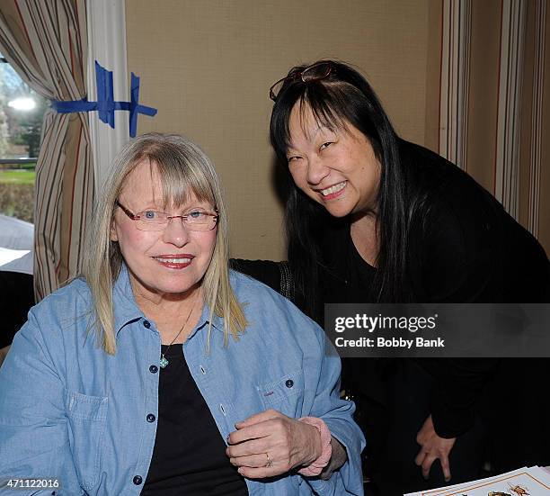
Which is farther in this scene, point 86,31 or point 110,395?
point 86,31

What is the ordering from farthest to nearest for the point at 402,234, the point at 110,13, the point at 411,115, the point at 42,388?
the point at 411,115 → the point at 110,13 → the point at 402,234 → the point at 42,388

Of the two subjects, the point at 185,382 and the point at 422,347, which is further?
the point at 422,347

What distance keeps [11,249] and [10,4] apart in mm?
1330

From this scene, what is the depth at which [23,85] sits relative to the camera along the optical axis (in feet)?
10.9

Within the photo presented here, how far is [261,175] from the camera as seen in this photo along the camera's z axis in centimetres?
302

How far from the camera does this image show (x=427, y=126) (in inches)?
129

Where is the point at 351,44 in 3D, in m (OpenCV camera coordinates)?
(0.39, -1.02, 3.09)

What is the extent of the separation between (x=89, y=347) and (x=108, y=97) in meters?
1.65

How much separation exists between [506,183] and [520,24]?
2.73 ft

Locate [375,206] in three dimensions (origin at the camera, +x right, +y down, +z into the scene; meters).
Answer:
(0.30, -0.12, 1.81)

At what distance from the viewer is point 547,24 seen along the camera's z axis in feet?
10.8

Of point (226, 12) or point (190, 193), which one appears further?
point (226, 12)

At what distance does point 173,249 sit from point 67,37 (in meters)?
1.71

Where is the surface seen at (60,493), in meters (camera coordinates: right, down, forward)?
(-0.47, 0.54, 1.35)

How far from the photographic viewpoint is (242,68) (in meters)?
2.93

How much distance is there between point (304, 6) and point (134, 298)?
199 cm

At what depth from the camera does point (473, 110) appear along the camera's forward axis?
328cm

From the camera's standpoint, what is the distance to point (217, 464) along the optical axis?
1.44 meters

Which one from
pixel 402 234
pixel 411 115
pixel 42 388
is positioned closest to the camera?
pixel 42 388

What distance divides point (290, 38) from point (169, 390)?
206cm

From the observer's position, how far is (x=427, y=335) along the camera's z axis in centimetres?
184

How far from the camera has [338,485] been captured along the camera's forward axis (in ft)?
5.04
